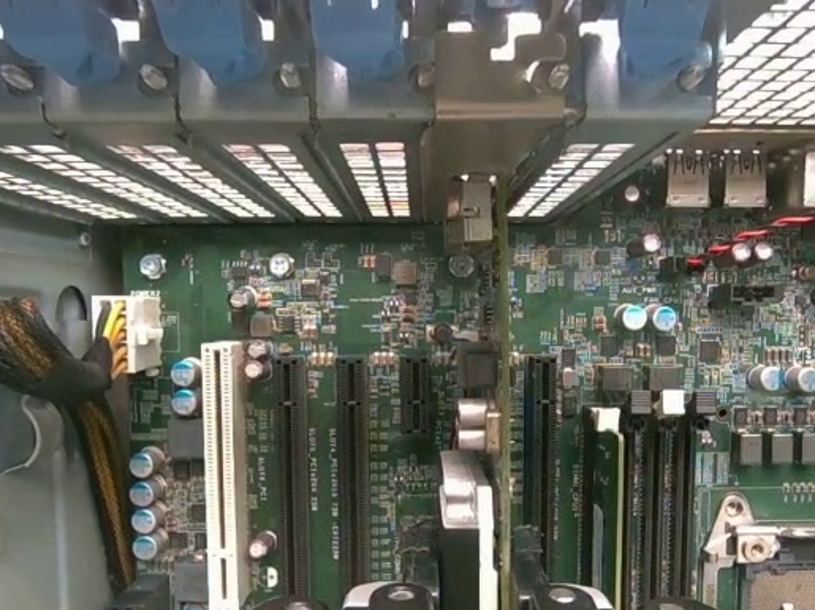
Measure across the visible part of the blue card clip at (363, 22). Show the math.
Real size: about 1.2 cm
Opposite edges: (313, 26), (401, 19)
Apparent size = sqrt((401 - 313)^2 + (26 - 19)^2) = 88 px
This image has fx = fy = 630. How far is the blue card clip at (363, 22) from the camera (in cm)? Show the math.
Depth = focal length * real size / apparent size = 630 * 1.2 / 88 = 8.6 cm
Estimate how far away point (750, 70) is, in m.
0.129
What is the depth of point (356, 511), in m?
0.207
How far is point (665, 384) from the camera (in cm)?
20.3
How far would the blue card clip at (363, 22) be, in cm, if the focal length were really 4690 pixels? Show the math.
Depth = focal length * real size / apparent size = 4690 * 1.2 / 88 = 64.0 cm
